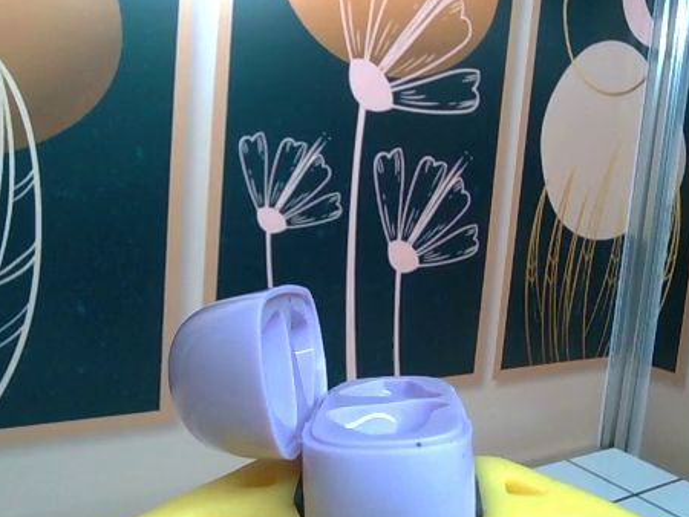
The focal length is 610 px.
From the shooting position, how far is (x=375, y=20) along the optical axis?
570mm

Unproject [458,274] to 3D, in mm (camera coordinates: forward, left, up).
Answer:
(660, -126, -18)

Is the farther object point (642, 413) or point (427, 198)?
point (642, 413)

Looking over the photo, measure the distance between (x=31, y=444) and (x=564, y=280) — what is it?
59.6 cm

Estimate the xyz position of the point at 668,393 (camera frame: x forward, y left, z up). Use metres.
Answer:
(0.778, -0.435, -0.182)

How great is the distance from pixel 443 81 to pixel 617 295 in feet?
1.337

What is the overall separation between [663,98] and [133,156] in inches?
26.22

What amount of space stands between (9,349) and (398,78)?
407mm

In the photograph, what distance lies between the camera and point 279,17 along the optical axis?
52.4 cm

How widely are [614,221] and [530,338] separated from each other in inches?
8.13

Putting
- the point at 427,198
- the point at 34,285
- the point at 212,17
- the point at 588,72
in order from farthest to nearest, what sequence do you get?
the point at 588,72 > the point at 427,198 > the point at 212,17 > the point at 34,285

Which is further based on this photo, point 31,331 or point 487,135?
point 487,135

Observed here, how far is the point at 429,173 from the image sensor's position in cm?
62.4

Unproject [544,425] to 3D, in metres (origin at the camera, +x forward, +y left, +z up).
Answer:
(0.764, -0.259, -0.217)

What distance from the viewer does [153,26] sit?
47.6cm

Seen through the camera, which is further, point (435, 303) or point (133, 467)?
point (435, 303)

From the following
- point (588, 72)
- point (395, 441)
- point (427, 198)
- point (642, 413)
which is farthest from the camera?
point (642, 413)

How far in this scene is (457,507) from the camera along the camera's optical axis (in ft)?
0.210

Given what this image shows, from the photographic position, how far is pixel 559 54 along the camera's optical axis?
0.695 meters

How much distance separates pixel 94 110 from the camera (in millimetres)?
464

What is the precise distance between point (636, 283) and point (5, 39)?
2.472 feet

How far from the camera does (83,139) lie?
46.3cm

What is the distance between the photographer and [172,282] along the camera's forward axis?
509mm
